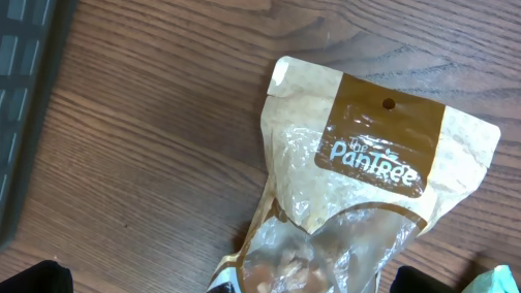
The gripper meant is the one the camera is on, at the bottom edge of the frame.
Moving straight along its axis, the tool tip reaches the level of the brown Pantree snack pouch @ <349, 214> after 11.9 cm.
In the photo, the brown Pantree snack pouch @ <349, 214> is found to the right of the gripper.
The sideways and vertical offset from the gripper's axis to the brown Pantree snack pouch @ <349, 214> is 8.4 cm right and 6.0 cm down.
